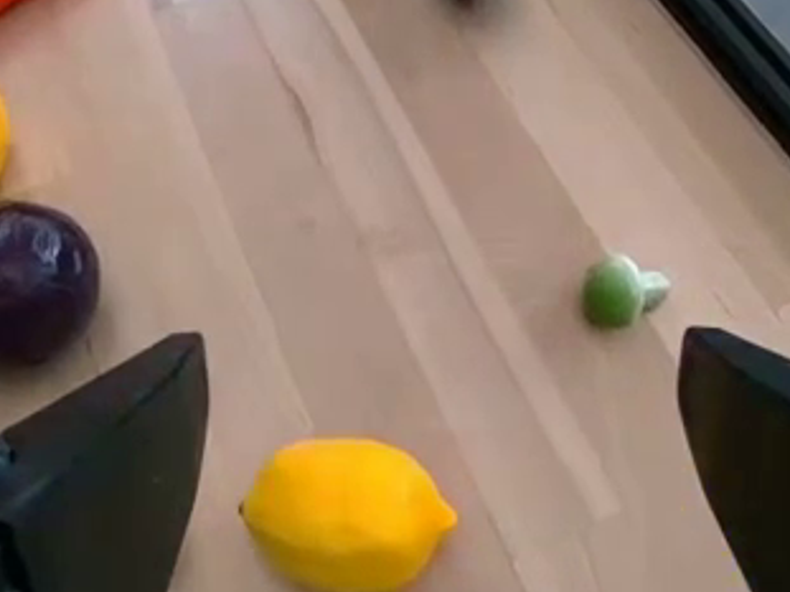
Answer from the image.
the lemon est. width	60 mm.
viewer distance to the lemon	264 mm.
